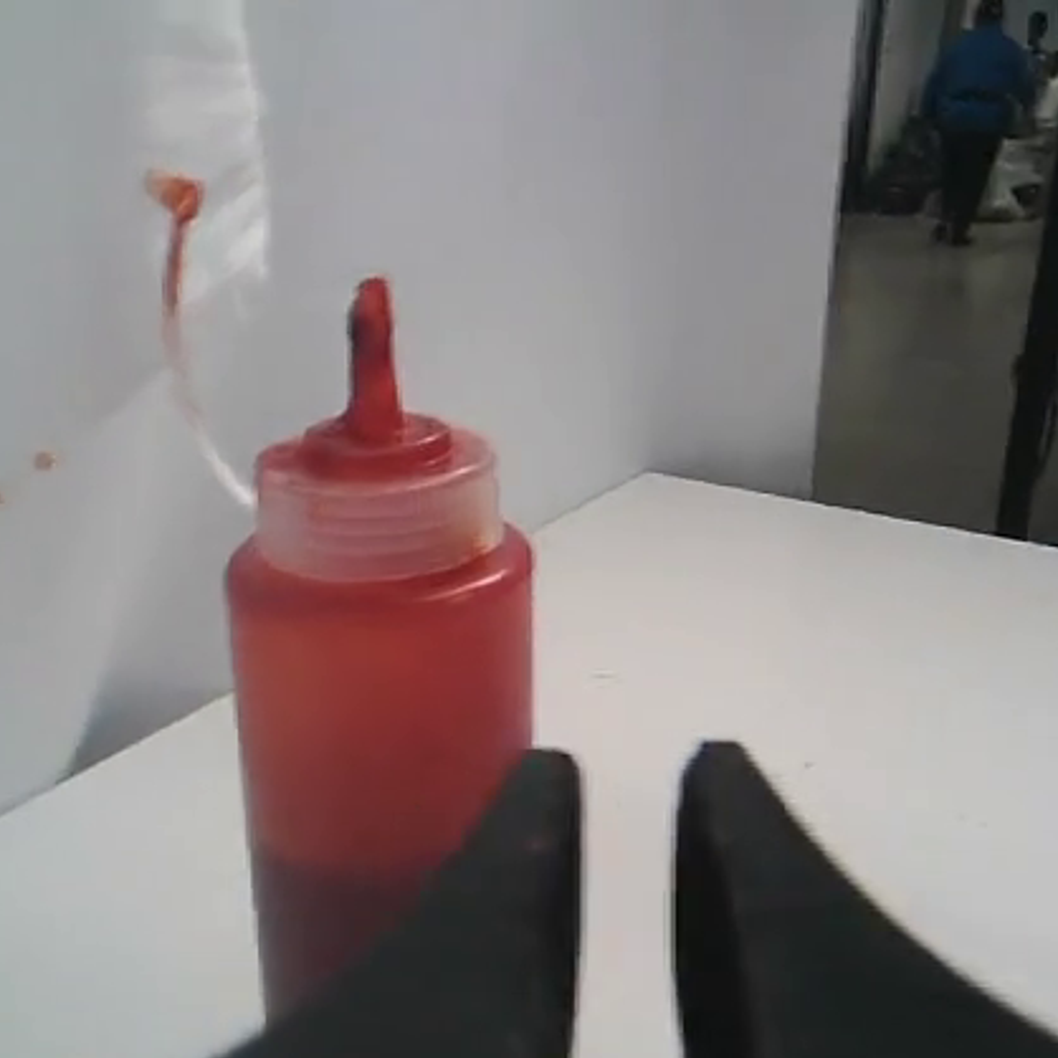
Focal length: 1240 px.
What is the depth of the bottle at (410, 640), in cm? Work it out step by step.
Physical span: about 6.8 cm
Opposite edges: (233, 655), (534, 630)
Apparent span = sqrt((534 - 233)^2 + (655 - 630)^2) = 302 px
Distance = focal length * physical span / apparent span = 1240 * 6.8 / 302 = 27.9 cm
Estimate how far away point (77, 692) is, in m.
0.471
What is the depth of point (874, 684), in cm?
55.2
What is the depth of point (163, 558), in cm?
49.2
